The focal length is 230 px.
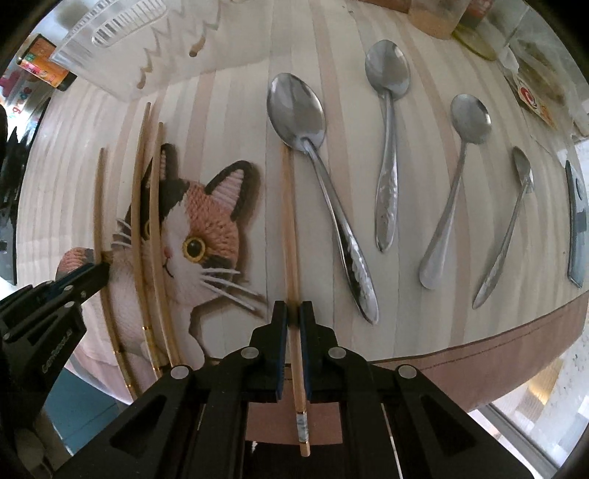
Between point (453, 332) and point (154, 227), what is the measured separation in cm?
22.2

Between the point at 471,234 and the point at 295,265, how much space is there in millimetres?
127

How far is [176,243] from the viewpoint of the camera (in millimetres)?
139

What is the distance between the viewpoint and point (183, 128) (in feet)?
0.473

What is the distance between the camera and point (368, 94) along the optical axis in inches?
5.32

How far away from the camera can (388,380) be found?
0.062m

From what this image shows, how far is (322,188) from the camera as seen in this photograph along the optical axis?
0.417 feet

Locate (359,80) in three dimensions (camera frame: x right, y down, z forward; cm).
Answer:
(5.1, -13.3, 13.6)

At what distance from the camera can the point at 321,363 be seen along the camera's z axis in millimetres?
72

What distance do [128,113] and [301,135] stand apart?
0.178 meters

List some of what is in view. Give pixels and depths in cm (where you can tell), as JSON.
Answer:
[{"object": "clear plastic utensil tray", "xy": [122, 40]}, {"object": "large steel spoon", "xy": [296, 111], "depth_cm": 12.9}, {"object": "silver patterned band", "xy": [302, 427]}]

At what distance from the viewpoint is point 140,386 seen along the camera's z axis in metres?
0.130

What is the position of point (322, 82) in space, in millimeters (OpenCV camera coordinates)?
(21, -128, 137)

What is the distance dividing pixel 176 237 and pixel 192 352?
0.254 feet

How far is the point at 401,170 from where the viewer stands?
130 mm
